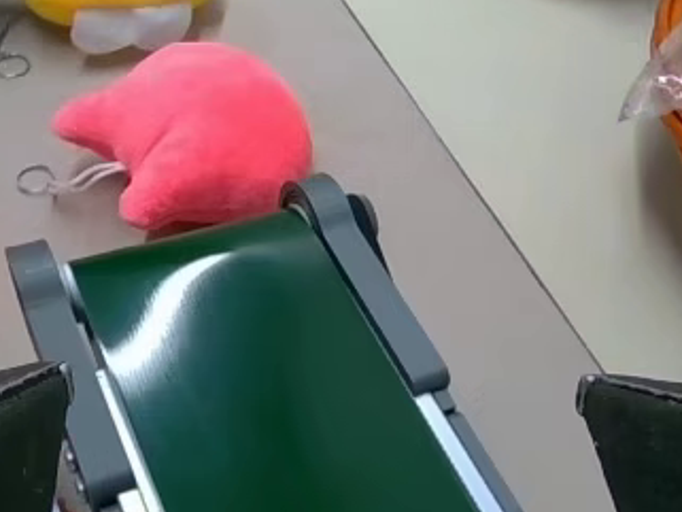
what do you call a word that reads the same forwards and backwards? a palindrome
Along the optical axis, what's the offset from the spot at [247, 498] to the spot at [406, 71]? About 0.235m.
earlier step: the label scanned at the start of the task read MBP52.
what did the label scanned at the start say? the label read MBP52.
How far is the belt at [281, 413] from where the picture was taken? About 0.245m.
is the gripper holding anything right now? no, the jaws are open with nothing between them being gripped.
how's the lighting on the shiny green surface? bright, with a white glare streak
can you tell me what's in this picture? a green conveyor belt with grey side pieces sits on a table, with a pink plush toy on a key ring at its far end and dark gripper jaws at the edges.
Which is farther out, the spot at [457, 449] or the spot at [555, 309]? The spot at [555, 309].
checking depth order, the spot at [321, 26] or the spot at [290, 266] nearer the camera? The spot at [290, 266].
